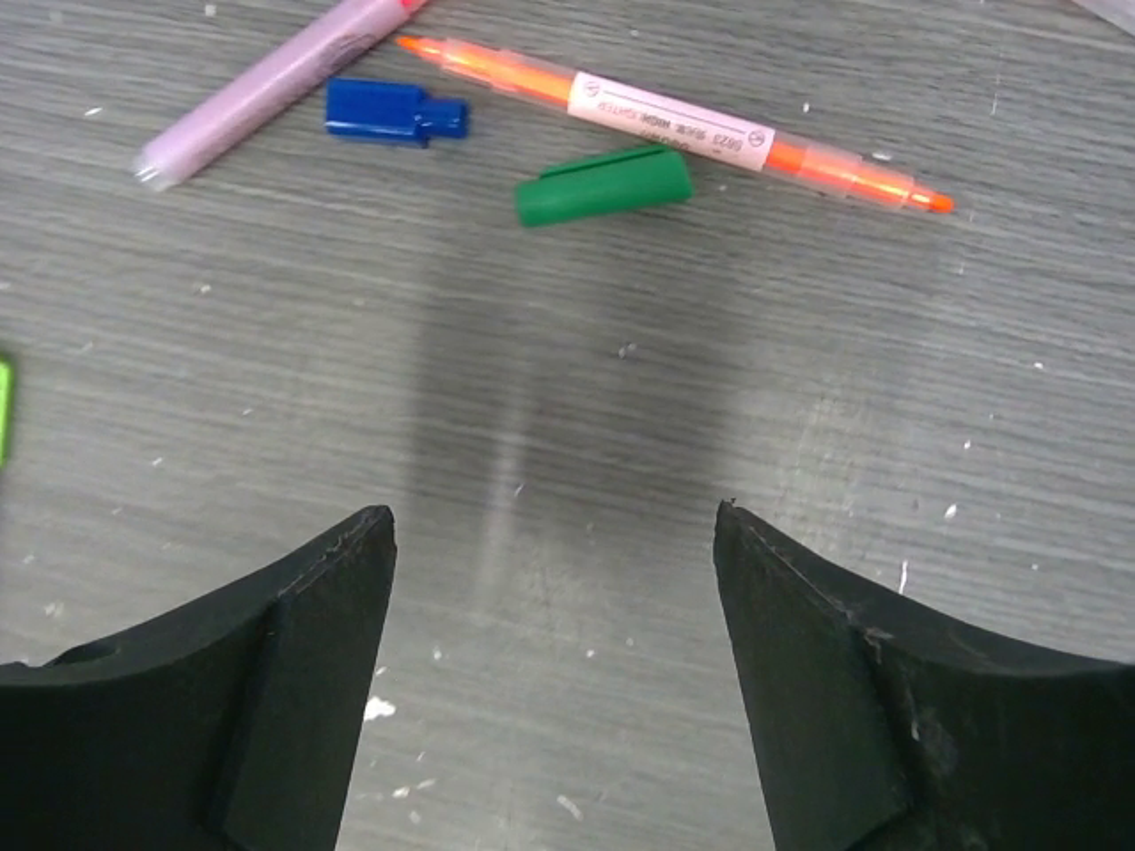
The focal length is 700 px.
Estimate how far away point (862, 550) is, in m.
0.183
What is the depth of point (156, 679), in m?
0.064
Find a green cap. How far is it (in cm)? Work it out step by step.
Pixel: (635, 178)
Edges: (516, 200), (686, 170)
Span in pixels = √((686 − 516)² + (200 − 170)²) = 173 px
Real span ≈ 4.1 cm
Depth = focal length × real span / span in pixels = 700 × 4.1 / 173 = 16.6 cm
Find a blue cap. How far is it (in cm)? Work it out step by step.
Pixel: (396, 114)
Edges: (327, 106), (466, 120)
Span in pixels = √((466 − 327)² + (120 − 106)²) = 140 px
Real span ≈ 3.4 cm
Depth = focal length × real span / span in pixels = 700 × 3.4 / 140 = 17.0 cm
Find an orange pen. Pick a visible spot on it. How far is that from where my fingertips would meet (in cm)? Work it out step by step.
Where the fingertips would meet: at (547, 517), depth ≈ 14.9 cm
Orange pen: at (722, 137), depth ≈ 16.2 cm
Forward = object depth − fingertip depth = 16.2 − 14.9 = 1.3 cm
Right of the fingertips ≈ 4.1 cm
Down from the fingertips ≈ -8.7 cm
Straight-line distance = √(forward² + right² + down²) = √(1.3² + 4.1² + (-8.7)²) = 9.7 cm
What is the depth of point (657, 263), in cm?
17.6
